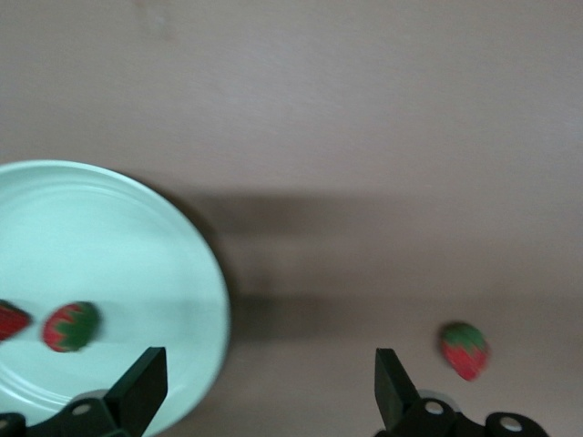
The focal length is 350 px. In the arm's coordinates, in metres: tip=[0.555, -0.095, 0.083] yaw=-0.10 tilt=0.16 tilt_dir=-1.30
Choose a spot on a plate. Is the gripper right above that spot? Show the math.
Plate: pixel (108, 272)
Going straight down, the gripper lands at: (272, 280)
Offset right in the picture ≈ -0.113 m
Offset up in the picture ≈ 0.011 m
Picture right, in the arm's axes = (cos(yaw), sin(yaw)) = (cos(-0.10), sin(-0.10)) = (0.995, -0.100)
Picture up, in the arm's axes = (-sin(yaw), cos(yaw)) = (0.100, 0.995)
Move = offset right * picture right + offset up * picture up = -0.113 * (0.995, -0.100) + 0.011 * (0.100, 0.995) = (-0.111, 0.022) m
Target = tip + move = (0.555, -0.095) + (-0.111, 0.022) = (0.444, -0.073) m
Distance to move = sqrt((-0.111)^2 + 0.022^2) = 0.113 m
Lined up (within 0.02 m)? 0.113 >= 0.02, so no
